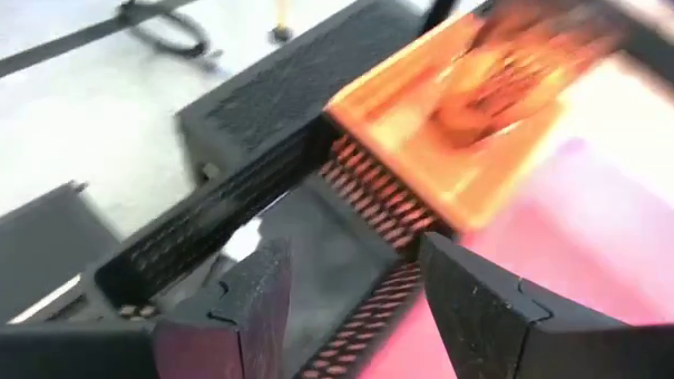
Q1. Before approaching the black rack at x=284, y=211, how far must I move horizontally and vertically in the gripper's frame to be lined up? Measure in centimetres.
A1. 3.4 centimetres to the left and 4.2 centimetres down

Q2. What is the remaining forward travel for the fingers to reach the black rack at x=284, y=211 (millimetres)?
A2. 117 millimetres

